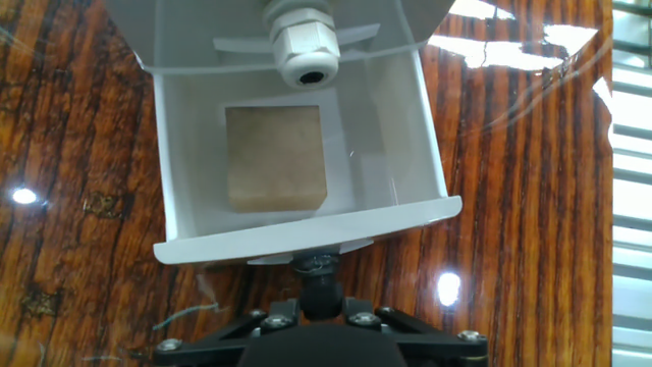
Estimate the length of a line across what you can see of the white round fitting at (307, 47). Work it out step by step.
Actual size ≈ 2.4 cm
Edge pixels: (274, 55), (337, 41)
Apparent size = √((337 - 274)² + (55 - 41)²) = 65 px
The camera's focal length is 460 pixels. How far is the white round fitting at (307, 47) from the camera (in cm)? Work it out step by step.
Distance = focal length · actual size / apparent size = 460 · 2.4 / 65 = 17.0 cm
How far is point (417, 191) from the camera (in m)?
0.276
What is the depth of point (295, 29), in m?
0.169
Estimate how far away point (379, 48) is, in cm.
23.5
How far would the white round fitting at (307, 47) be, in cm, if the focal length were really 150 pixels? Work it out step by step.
Distance = focal length · actual size / apparent size = 150 · 2.4 / 65 = 5.5 cm
